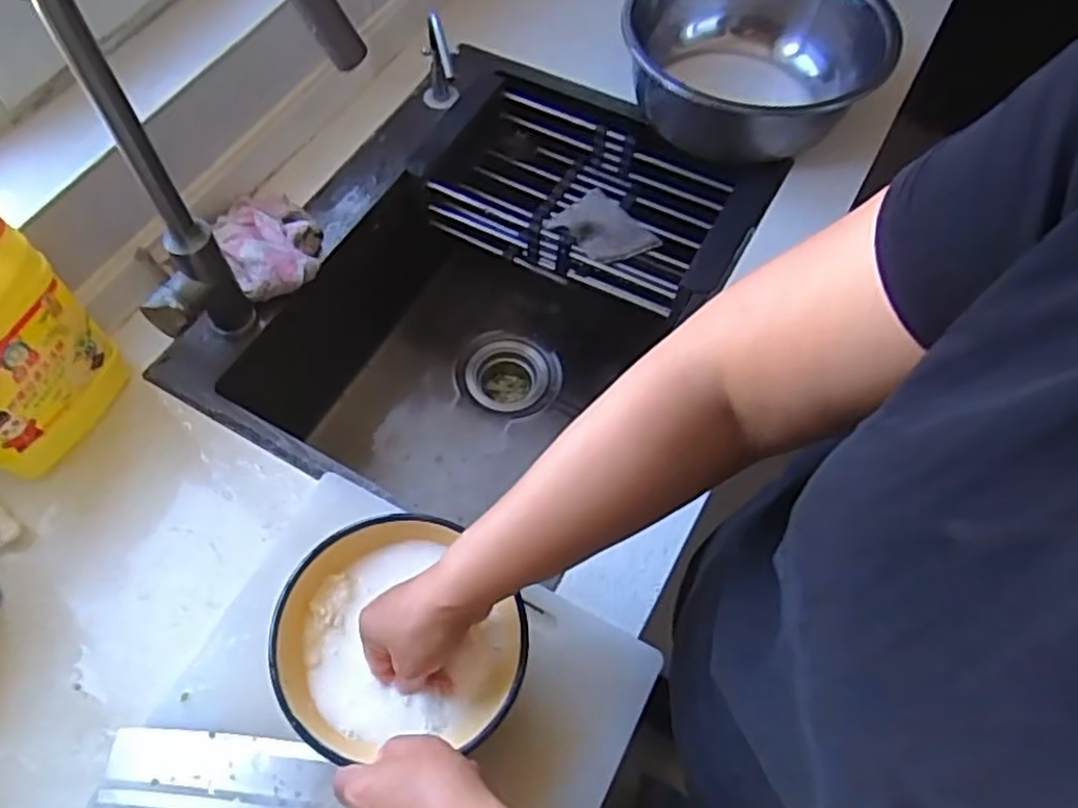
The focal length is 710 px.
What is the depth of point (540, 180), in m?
0.816
